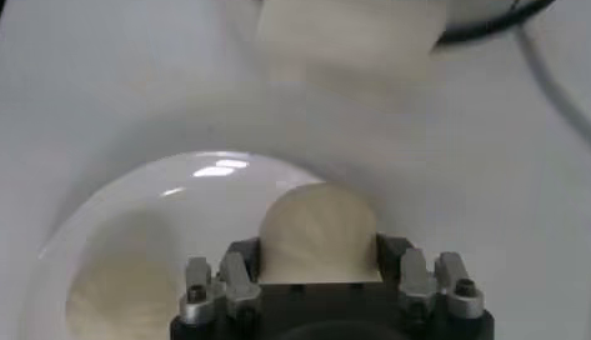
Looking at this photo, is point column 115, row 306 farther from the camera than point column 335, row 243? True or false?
true
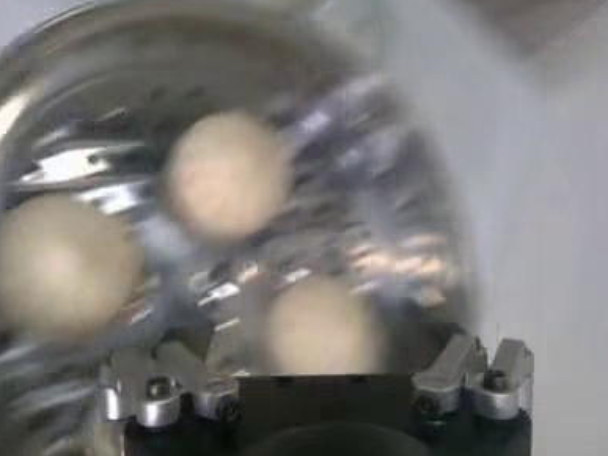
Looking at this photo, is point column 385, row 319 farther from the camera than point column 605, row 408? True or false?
false
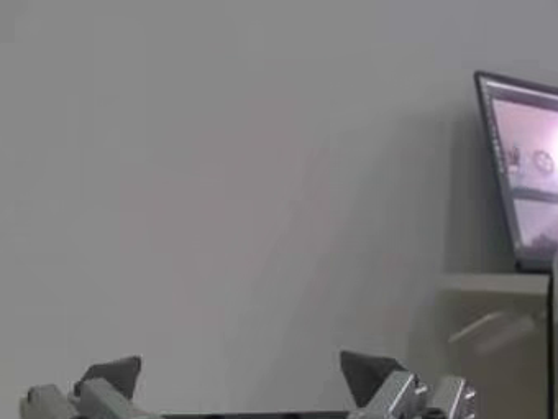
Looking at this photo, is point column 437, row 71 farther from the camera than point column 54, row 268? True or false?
true
